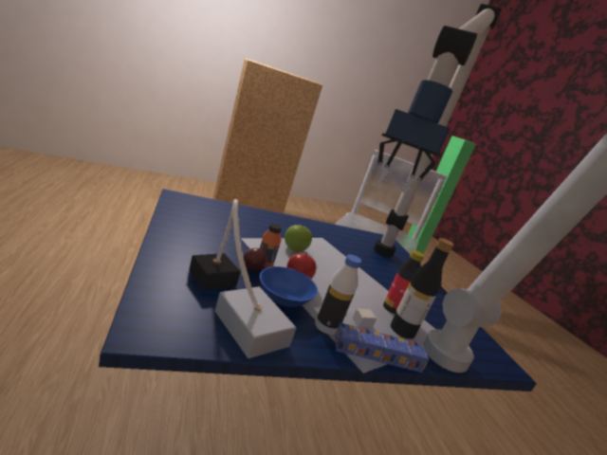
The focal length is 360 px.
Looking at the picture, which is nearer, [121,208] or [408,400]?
[408,400]

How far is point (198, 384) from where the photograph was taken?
1.294m

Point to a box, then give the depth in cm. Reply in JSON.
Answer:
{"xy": [380, 347], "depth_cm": 68.9}

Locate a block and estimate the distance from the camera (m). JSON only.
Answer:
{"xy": [364, 318], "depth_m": 0.781}

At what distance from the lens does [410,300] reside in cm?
78.4

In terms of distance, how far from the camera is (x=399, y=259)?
1245 mm

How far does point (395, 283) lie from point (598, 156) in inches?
18.21

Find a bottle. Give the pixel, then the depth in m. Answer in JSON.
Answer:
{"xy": [402, 282], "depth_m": 0.860}

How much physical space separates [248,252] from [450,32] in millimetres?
596

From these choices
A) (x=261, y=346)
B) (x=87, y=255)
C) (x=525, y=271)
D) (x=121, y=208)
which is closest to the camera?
(x=261, y=346)

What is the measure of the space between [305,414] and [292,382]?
14.7cm

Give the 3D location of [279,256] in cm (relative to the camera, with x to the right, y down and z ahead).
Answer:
(-6.5, 7.8, 98.5)

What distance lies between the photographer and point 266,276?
0.816 meters

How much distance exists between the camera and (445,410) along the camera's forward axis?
1551 mm

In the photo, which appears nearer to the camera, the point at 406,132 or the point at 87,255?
the point at 406,132

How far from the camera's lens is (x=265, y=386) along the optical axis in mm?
1377

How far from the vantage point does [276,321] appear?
644 millimetres

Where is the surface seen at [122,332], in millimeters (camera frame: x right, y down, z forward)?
(-286, 166, 578)

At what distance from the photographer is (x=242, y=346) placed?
24.36 inches

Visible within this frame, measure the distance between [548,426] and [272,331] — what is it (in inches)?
68.30
